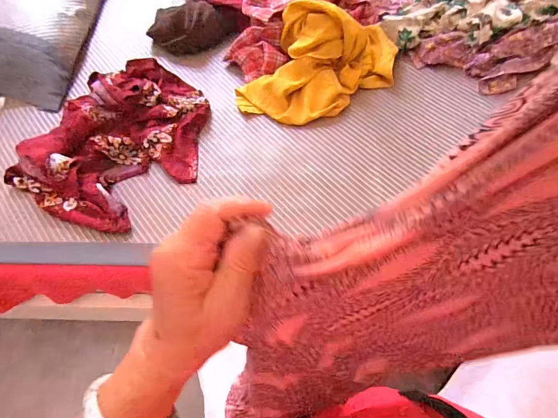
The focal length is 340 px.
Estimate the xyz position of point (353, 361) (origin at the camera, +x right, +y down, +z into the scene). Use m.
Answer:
(0.072, 0.149, 0.324)

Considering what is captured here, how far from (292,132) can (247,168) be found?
11.9 cm

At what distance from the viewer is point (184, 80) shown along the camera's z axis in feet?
2.48

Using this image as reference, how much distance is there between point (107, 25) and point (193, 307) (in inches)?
36.72

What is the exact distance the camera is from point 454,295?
24.1 cm

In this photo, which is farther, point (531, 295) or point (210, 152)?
point (210, 152)

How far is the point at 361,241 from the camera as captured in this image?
0.20 meters

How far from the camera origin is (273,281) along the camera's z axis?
0.23 m

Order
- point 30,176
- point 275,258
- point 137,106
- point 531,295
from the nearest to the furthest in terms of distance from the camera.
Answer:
point 275,258
point 531,295
point 30,176
point 137,106

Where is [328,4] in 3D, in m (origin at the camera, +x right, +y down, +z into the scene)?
(0.093, -0.381, 0.655)

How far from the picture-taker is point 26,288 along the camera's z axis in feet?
2.02

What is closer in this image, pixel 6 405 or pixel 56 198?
pixel 56 198

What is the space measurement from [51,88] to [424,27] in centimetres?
77.6

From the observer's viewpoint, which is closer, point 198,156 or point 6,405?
point 198,156

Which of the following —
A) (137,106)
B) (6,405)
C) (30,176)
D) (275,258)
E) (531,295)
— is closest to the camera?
(275,258)

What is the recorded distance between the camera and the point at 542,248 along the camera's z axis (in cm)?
20.8

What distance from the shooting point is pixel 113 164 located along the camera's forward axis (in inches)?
25.46

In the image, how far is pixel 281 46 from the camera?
0.73m

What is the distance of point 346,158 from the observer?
64.5cm

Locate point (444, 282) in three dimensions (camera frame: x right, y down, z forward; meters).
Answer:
(0.116, 0.052, 0.233)

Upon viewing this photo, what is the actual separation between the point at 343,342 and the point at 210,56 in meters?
0.71

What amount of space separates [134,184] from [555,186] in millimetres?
616

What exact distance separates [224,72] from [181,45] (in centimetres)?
10.8
